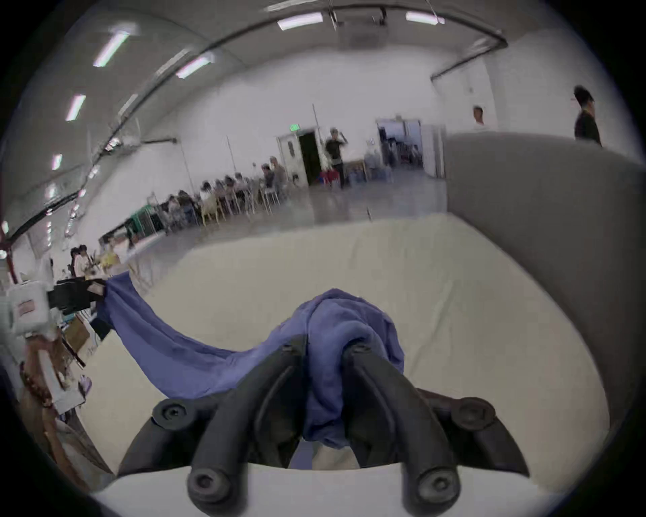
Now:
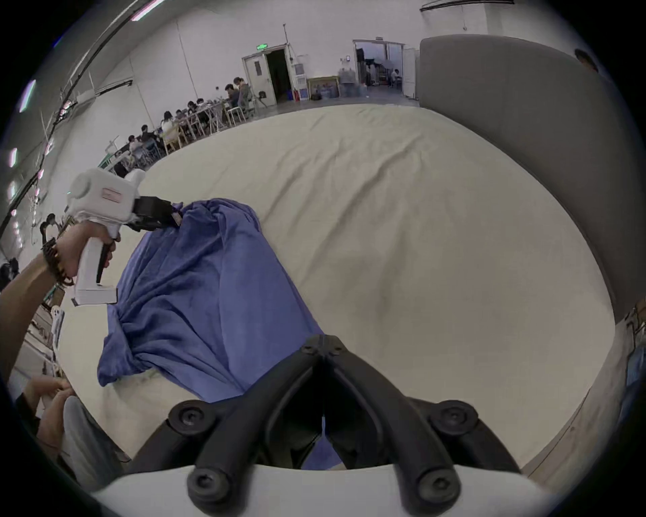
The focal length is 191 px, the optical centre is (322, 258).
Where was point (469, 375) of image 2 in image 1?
out of view
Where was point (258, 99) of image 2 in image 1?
[292, 181]
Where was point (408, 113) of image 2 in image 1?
[439, 230]
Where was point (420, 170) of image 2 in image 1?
[447, 359]
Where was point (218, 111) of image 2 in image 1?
[254, 190]
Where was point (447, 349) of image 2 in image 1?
out of view
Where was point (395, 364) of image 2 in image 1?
out of view
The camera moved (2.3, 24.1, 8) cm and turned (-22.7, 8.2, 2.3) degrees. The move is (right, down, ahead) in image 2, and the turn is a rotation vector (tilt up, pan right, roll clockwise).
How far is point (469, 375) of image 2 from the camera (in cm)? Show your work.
Match in image 1: out of view, so can't triangulate
Estimated depth: about 12.8 cm
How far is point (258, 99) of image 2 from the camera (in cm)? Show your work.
Match in image 1: (292, 181)
Lens distortion: too large to triangulate
Estimated depth: about 460.9 cm
